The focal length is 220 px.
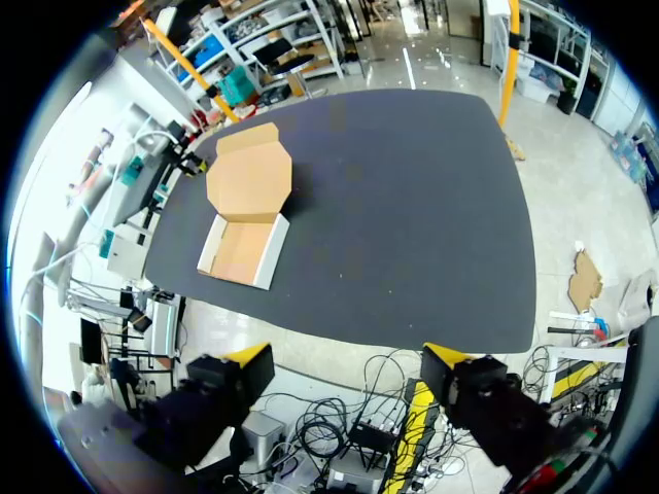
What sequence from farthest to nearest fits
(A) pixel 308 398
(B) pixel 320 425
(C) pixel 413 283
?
(A) pixel 308 398 → (B) pixel 320 425 → (C) pixel 413 283

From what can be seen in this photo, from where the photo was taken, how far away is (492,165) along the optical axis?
1.128ft

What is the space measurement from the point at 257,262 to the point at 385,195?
28.4 centimetres

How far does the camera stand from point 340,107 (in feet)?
1.700

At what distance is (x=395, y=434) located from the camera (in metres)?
0.764

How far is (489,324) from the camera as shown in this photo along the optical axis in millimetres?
274

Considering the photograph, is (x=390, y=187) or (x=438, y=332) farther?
(x=390, y=187)

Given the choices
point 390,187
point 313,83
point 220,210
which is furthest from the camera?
point 313,83

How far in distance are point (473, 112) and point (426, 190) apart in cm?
33.7

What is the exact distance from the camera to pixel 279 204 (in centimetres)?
37.3

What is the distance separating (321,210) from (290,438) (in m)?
1.113

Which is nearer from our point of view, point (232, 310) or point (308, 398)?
point (232, 310)

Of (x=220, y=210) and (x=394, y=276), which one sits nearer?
(x=394, y=276)

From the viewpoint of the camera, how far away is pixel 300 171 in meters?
0.465

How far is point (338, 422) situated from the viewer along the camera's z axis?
0.840 meters

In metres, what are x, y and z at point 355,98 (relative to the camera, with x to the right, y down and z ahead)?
(0.034, -0.509, 0.518)

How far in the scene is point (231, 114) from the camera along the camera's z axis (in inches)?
34.89

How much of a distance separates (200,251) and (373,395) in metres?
0.918

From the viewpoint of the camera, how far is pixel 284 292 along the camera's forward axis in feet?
1.252

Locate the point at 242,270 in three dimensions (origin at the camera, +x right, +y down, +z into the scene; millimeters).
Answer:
(-216, 12, 421)

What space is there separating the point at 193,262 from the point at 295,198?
342 mm

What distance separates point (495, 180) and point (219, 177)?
59.5 cm

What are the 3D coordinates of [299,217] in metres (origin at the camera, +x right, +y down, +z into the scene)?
(-0.092, -0.094, 0.423)
